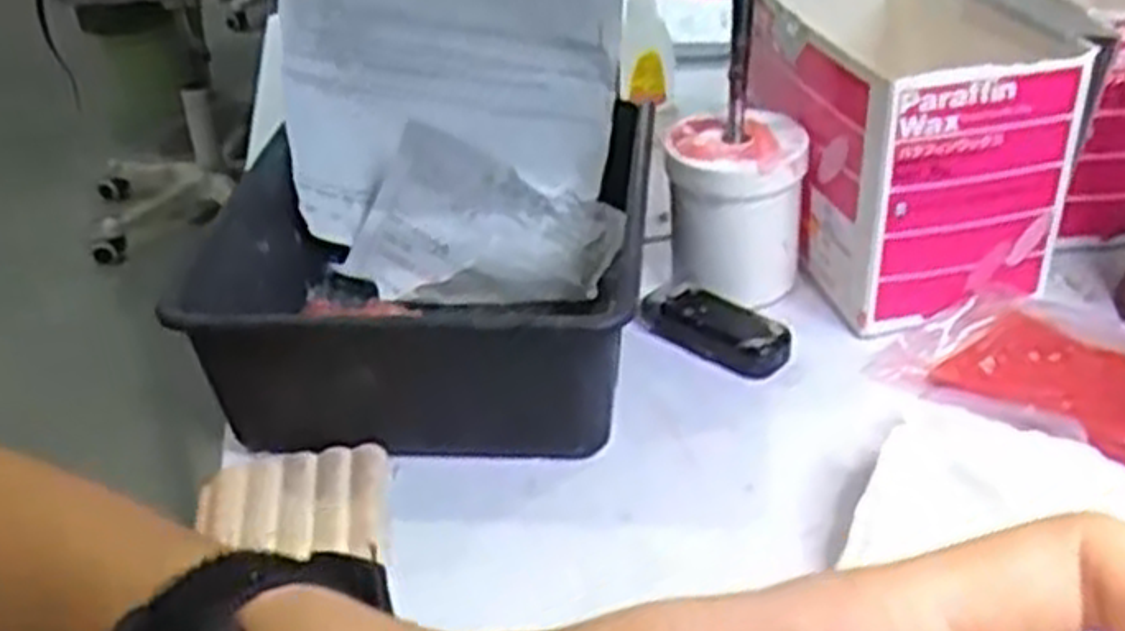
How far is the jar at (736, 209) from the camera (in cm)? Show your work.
Endpoints: (747, 108), (747, 307)
True size ≈ 8.0 cm
Size in pixels = 307 - 108 = 199 px
Focal length ≈ 1190 px
Depth = focal length · true size / size in pixels = 1190 · 8.0 / 199 = 47.8 cm
